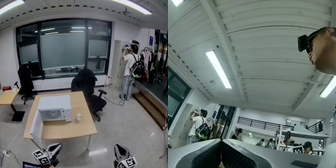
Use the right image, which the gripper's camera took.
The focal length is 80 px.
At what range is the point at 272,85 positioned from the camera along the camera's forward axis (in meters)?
2.493

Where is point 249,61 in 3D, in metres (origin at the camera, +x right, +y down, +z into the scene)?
(-0.037, -0.533, 1.994)

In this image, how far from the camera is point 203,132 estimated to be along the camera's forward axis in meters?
1.646

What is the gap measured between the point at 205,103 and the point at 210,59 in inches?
108.79

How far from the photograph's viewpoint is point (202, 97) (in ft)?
10.414

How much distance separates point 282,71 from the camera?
6.773 feet

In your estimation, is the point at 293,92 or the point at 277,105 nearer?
the point at 293,92

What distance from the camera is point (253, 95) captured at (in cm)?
308.2

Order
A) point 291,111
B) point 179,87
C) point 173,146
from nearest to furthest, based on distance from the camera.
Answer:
point 173,146 → point 179,87 → point 291,111

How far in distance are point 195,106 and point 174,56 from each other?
1962 mm

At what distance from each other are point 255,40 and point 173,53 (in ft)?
8.224

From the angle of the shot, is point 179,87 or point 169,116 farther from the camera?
point 179,87

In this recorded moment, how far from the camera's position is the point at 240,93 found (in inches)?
108.65

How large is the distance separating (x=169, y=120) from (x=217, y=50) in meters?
3.045

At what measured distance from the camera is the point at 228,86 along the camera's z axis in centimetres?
223.4

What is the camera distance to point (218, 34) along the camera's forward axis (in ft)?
4.327

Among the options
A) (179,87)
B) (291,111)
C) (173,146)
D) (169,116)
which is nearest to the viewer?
(173,146)

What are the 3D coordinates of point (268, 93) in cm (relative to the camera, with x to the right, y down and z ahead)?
(55.1, 29.0, 280.5)

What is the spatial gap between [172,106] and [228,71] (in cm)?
253.5

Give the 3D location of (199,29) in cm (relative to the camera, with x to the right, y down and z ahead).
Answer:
(-101.4, -127.8, 138.4)

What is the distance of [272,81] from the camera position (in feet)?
7.834

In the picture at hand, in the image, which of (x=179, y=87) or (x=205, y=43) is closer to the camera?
(x=205, y=43)

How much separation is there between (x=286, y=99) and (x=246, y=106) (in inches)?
63.51
